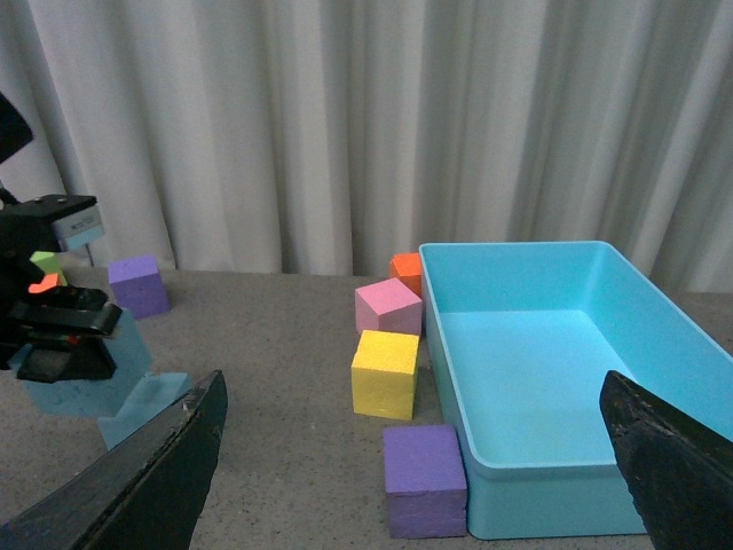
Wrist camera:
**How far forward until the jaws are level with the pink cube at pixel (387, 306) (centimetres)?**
35.4 cm

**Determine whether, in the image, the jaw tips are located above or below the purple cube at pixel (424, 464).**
above

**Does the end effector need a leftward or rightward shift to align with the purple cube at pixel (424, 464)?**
right

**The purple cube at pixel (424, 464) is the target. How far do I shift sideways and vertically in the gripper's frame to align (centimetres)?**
right 3.4 cm and down 21.9 cm

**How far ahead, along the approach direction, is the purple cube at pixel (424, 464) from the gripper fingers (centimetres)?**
14.9 cm

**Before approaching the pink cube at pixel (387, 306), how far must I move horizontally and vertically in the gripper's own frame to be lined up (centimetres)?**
right 1.4 cm and down 21.3 cm

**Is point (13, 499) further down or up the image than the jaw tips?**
down

